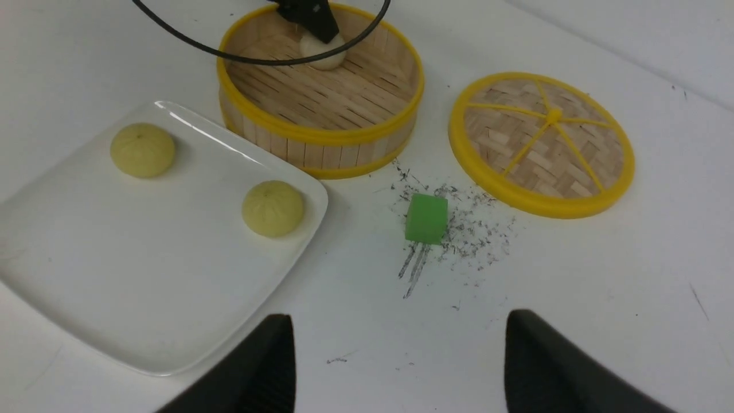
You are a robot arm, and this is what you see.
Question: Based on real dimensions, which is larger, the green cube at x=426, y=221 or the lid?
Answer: lid

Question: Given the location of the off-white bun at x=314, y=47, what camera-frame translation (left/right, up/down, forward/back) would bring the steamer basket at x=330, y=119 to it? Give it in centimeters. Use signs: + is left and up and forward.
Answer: 2.0, 8.6, 2.7

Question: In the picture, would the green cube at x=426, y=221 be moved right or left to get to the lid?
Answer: right

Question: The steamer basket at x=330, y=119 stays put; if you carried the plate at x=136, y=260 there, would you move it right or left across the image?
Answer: right

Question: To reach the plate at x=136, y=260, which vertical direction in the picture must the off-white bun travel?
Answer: down

